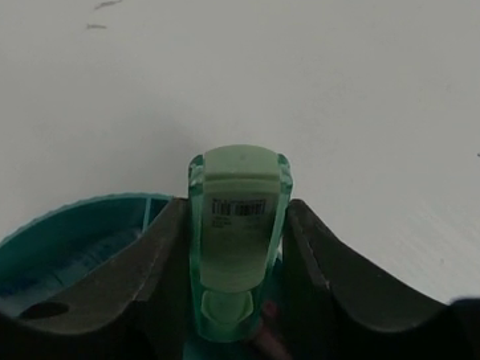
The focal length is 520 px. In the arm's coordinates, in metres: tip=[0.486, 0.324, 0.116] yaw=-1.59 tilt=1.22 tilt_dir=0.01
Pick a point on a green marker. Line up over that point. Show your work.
Green marker: pixel (238, 172)
Going straight down, the gripper lands at: (237, 213)
Gap right in the picture: about 0.002 m
Gap up in the picture: about 0.006 m
Picture right, in the arm's axes = (cos(yaw), sin(yaw)) = (cos(-1.59), sin(-1.59)) = (-0.019, -1.000)
Picture up, in the arm's axes = (-sin(yaw), cos(yaw)) = (1.000, -0.019)
Move = gap right * picture right + gap up * picture up = 0.002 * (-0.019, -1.000) + 0.006 * (1.000, -0.019) = (0.006, -0.002) m
Goal = tip + move = (0.486, 0.324) + (0.006, -0.002) = (0.492, 0.322) m
Length of the move = sqrt(0.006^2 + (-0.002)^2) = 0.006 m
Lined up before moving (within 0.02 m)? 0.006 < 0.02, so yes
